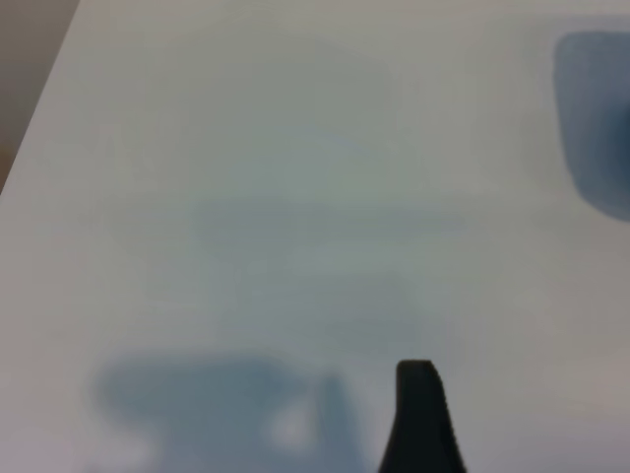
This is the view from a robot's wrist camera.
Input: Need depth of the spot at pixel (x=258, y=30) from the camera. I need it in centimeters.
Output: 35.2 centimeters
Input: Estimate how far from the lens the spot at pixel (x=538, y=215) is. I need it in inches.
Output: 11.0 inches
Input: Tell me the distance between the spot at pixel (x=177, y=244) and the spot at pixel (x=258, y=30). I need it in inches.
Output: 6.7 inches
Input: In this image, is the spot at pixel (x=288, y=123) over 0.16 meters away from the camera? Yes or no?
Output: yes
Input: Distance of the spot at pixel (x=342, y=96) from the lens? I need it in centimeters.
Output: 32.2 centimeters
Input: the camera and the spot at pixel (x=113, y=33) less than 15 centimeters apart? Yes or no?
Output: no
